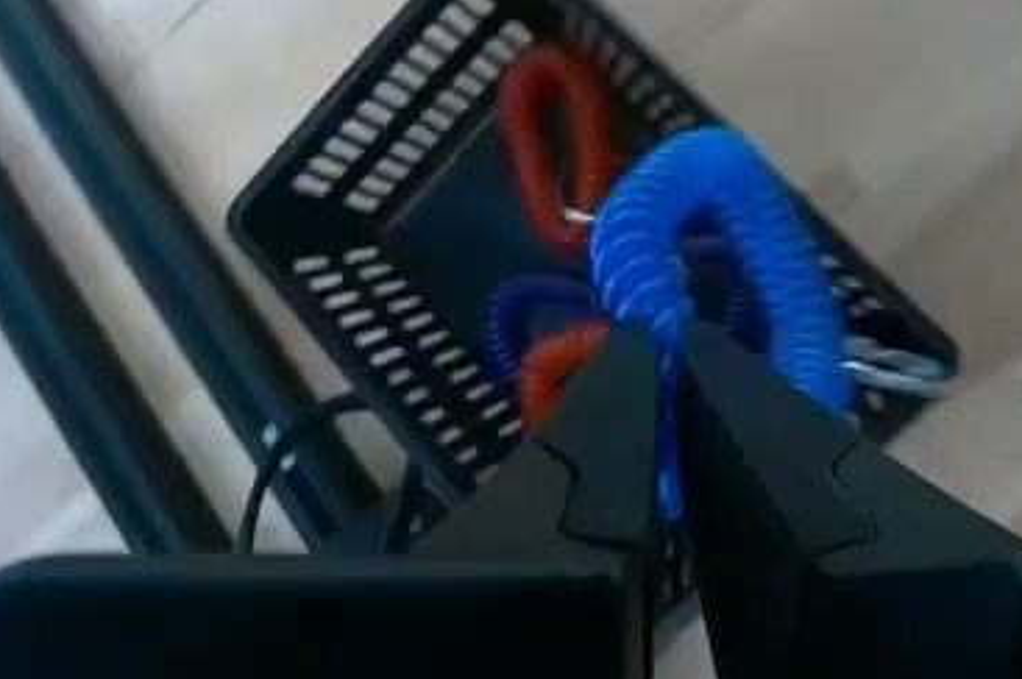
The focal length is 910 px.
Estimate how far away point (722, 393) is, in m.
0.083
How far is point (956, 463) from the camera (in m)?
0.240
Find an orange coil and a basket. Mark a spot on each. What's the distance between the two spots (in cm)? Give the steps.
Orange coil: at (549, 73), depth ~ 26.8 cm
Basket: at (377, 221), depth ~ 28.4 cm
Offset in the image plane ~ 7.0 cm
Depth offset = 28.4 - 26.8 = 1.6 cm
Distance = sqrt(offset in the image plane**2 + depth offset**2) = sqrt(7.0**2 + 1.6**2) = 7.2 cm
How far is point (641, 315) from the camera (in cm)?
10.6
